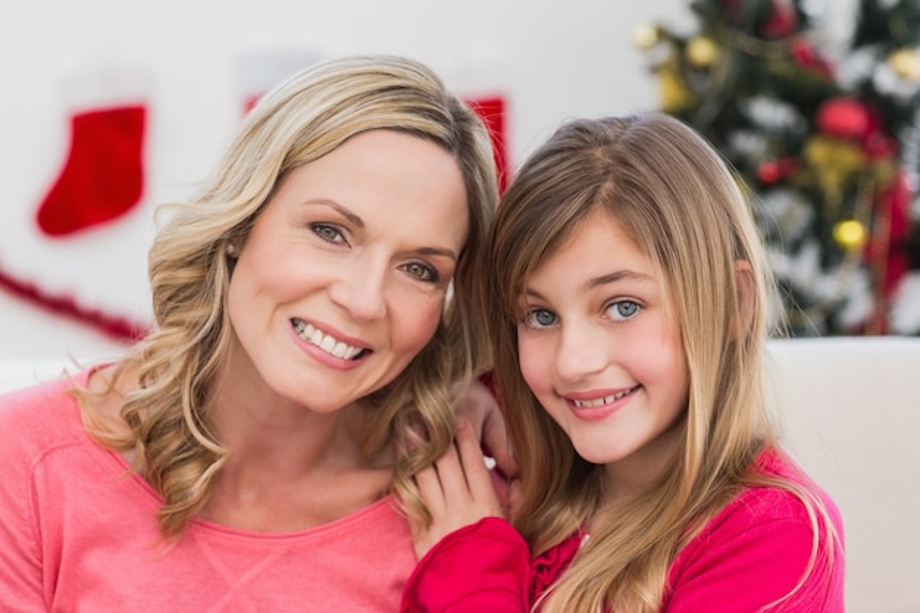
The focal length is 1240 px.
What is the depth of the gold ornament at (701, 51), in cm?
335.9
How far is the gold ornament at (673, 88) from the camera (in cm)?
346.5
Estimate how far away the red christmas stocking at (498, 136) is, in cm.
405.9
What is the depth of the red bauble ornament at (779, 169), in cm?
339.3
